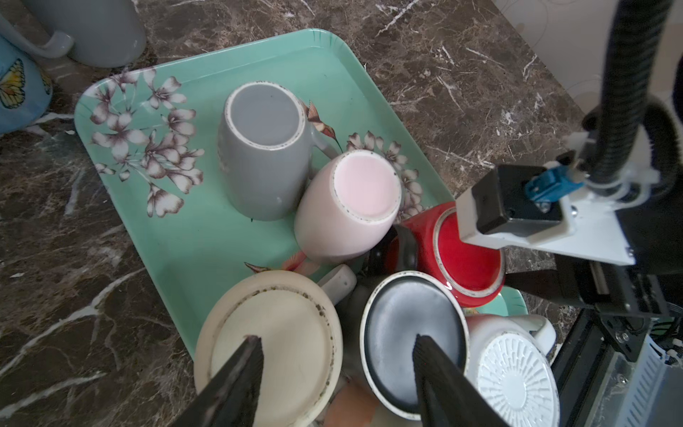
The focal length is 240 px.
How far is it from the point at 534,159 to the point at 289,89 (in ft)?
1.326

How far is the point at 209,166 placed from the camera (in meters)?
0.242

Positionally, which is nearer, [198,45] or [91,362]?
[91,362]

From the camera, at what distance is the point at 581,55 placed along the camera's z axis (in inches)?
19.89

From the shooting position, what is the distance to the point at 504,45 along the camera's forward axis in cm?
47.5

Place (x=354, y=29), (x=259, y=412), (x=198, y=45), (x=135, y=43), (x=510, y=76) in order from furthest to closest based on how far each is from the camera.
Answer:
(x=510, y=76) → (x=354, y=29) → (x=198, y=45) → (x=135, y=43) → (x=259, y=412)

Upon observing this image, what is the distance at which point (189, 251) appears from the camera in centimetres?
21.5

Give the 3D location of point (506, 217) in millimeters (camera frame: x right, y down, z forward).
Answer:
(82, 2, 117)

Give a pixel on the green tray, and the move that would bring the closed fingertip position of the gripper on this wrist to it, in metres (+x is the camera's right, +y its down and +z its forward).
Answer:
(192,237), offset (-0.134, -0.030, 0.124)

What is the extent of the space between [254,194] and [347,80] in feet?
0.724

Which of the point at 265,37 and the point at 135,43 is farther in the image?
the point at 265,37

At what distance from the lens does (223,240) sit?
0.226 metres

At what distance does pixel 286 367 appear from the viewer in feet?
0.410

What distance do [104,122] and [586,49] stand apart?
821 millimetres

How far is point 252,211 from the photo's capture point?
22.4 centimetres

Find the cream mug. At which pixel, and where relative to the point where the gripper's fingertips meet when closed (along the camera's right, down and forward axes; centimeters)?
(273, 340), offset (-3.5, 1.3, 3.1)

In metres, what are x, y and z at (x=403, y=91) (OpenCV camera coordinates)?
(0.097, -0.170, 0.357)

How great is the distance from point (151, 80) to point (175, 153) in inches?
3.07

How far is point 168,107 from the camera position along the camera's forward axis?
0.815 feet
